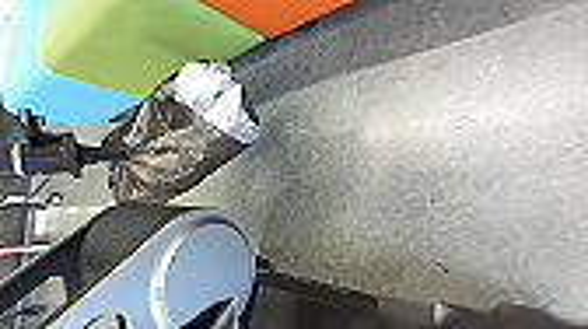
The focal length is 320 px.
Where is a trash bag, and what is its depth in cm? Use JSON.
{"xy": [180, 134], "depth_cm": 63.0}
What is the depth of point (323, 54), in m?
0.814
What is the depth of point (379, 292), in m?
0.653
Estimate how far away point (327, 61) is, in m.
0.804
